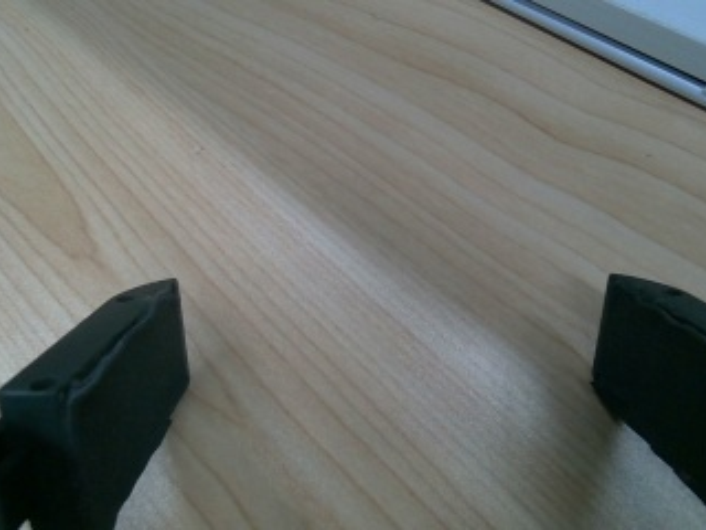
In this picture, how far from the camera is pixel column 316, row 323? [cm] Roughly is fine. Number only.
11
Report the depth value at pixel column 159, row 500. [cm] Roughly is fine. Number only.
9
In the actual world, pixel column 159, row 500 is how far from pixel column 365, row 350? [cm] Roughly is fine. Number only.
5
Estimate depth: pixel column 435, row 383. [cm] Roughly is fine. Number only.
11
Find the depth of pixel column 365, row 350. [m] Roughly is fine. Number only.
0.11
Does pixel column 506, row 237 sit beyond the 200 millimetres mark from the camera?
No.
